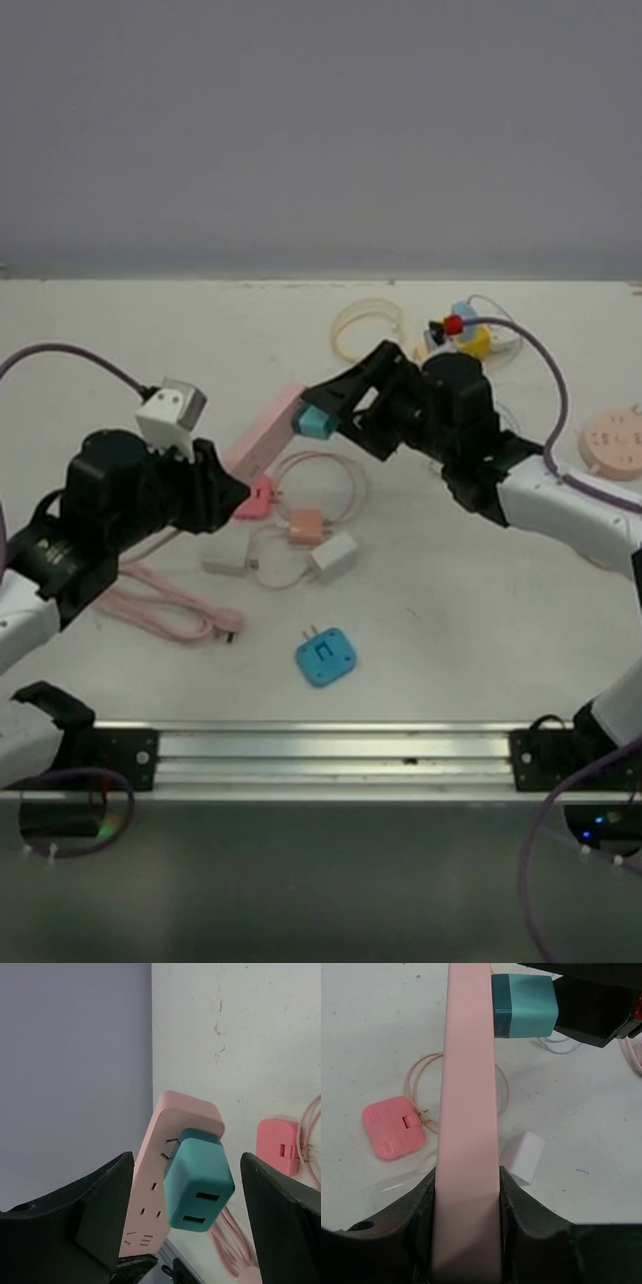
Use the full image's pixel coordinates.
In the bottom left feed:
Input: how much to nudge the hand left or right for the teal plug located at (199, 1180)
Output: right 6 mm
